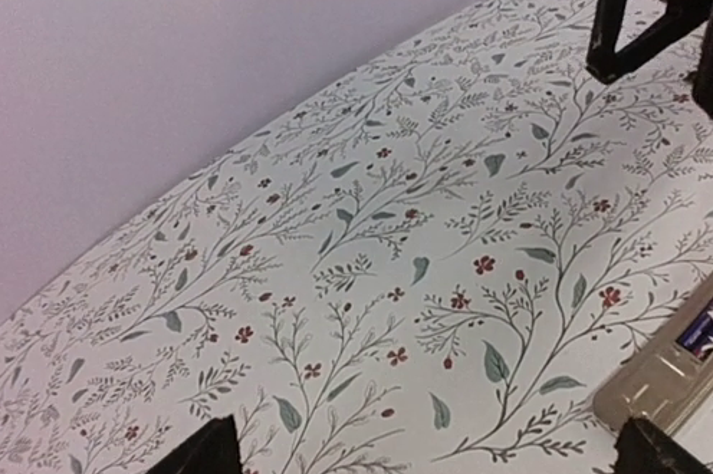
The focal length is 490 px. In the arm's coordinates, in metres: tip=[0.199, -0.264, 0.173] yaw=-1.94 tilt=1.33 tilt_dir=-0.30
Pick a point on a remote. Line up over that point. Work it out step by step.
Remote: pixel (661, 379)
Going straight down, the gripper lands: below the image
Gap right in the image ≈ 0.091 m
Gap up in the image ≈ 0.077 m
Image right, in the arm's axes = (cos(yaw), sin(yaw)) = (cos(-1.94), sin(-1.94)) = (-0.361, -0.933)
Image up, in the arm's axes = (-sin(yaw), cos(yaw)) = (0.933, -0.361)
Move = gap right × image right + gap up × image up = 0.091 × (-0.361, -0.933) + 0.077 × (0.933, -0.361) = (0.039, -0.113) m
Target = tip + move = (0.199, -0.264) + (0.039, -0.113) = (0.238, -0.377) m
Length of the move = √(0.039² + (-0.113)²) = 0.120 m
Lined up already (within 0.02 m)? 0.120 ≥ 0.02, so no
